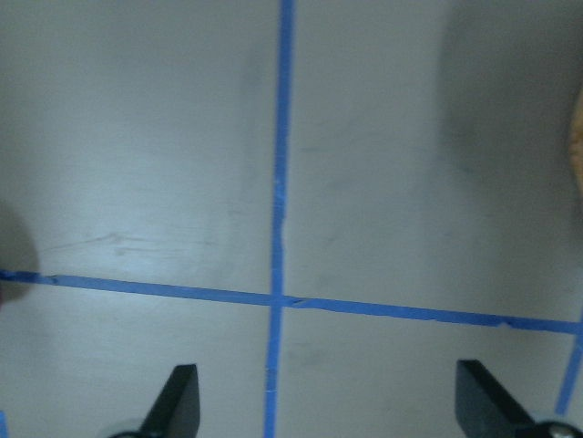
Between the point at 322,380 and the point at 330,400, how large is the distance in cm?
2.0

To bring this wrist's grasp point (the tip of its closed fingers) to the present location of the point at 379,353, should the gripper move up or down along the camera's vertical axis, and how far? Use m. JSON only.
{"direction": "down", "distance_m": 0.050}

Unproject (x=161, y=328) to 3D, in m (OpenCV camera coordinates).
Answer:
(-0.110, 0.091, 0.343)

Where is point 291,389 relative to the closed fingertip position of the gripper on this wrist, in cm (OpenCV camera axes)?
(-1.5, 8.5, 19.3)

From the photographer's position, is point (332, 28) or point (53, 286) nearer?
point (332, 28)

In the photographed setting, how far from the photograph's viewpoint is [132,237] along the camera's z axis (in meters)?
0.322

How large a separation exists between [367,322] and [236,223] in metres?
0.128

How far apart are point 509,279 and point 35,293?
1.220ft

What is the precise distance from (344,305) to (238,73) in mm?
187

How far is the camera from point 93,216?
1.046 feet

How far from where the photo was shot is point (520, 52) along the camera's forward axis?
269mm

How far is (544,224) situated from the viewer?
0.985 feet

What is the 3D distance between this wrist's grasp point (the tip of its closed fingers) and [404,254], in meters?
0.171

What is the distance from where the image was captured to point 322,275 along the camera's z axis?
1.054ft

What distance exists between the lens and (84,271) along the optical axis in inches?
13.08

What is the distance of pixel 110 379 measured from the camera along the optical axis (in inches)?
14.19

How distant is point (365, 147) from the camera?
0.958 ft

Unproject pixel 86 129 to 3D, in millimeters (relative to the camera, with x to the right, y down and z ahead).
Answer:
(-150, -62, 300)

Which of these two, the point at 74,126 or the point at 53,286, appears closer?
the point at 74,126

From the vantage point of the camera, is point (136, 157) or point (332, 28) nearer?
point (332, 28)

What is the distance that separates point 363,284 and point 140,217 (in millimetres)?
175

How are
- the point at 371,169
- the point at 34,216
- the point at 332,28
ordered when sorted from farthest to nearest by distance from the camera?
the point at 34,216, the point at 371,169, the point at 332,28

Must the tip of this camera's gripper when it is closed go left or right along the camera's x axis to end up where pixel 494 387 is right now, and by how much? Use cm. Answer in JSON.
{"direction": "right", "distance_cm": 4.7}

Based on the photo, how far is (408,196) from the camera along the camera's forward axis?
0.300m

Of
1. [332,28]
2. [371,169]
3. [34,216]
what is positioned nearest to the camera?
[332,28]

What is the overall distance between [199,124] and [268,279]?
12.6 cm

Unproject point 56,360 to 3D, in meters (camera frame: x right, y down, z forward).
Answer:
(-0.206, 0.124, 0.358)
